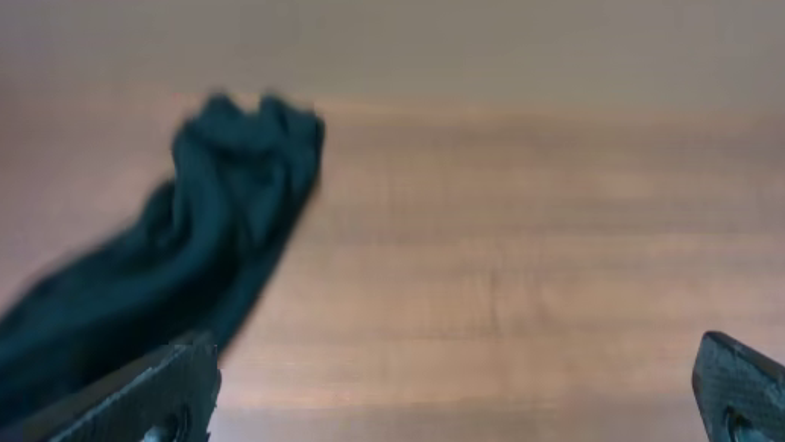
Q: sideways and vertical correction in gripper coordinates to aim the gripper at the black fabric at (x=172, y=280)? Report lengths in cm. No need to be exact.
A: 17 cm to the left and 11 cm down
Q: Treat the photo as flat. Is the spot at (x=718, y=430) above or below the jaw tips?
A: below
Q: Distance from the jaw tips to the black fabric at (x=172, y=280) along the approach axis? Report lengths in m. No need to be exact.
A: 0.17 m
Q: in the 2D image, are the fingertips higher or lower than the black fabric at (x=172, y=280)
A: lower
